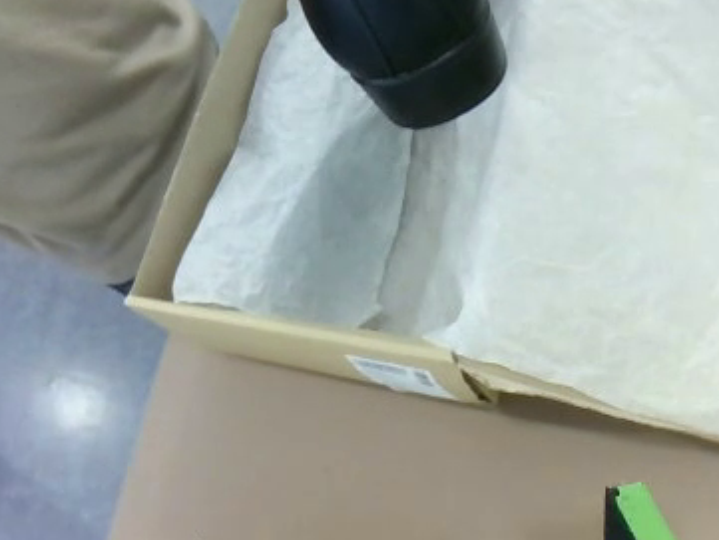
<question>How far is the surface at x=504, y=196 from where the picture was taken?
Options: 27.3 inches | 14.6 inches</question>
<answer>14.6 inches</answer>
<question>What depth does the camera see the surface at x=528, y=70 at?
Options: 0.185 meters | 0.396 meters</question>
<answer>0.396 meters</answer>
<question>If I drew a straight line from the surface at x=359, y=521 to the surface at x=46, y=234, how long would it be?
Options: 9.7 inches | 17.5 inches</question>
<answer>17.5 inches</answer>
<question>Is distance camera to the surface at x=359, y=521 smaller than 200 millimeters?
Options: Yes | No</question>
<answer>No</answer>
